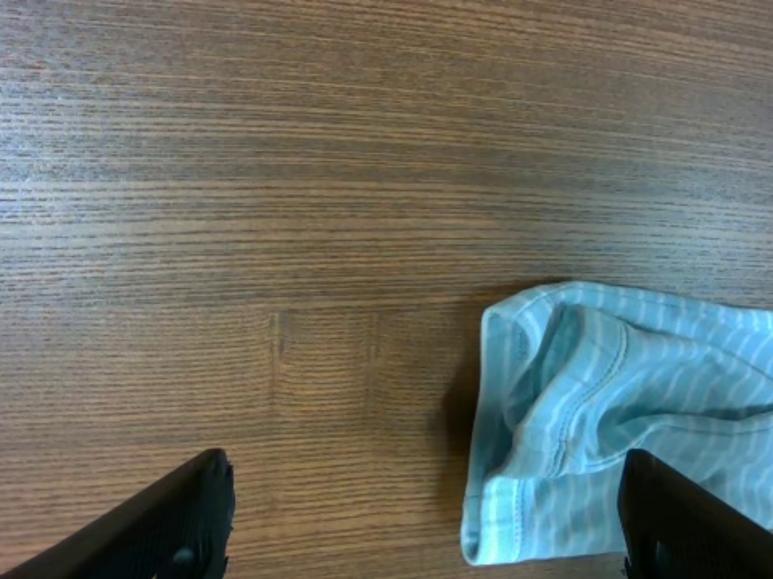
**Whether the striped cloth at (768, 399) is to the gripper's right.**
yes

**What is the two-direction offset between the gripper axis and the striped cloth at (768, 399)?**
It's 161 mm to the right and 82 mm down in the gripper's frame.

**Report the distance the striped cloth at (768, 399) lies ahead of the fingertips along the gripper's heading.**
128 mm along the approach axis.

